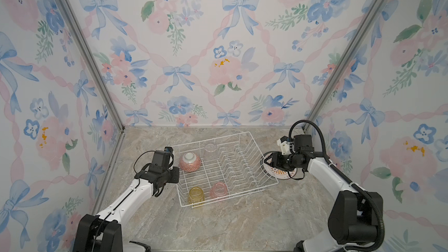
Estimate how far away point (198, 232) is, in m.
0.837
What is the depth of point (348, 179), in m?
0.508
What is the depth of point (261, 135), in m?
1.194
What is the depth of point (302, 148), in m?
0.716
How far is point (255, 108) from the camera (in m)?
1.161
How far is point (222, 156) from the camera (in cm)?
100.3
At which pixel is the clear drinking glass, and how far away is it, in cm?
(212, 151), 97.4 cm
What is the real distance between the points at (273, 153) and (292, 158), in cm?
8.8
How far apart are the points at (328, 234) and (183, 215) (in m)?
0.559
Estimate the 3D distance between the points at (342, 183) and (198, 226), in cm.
57.3
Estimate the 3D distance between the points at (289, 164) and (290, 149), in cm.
8.0
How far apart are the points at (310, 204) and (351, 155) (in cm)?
29.6
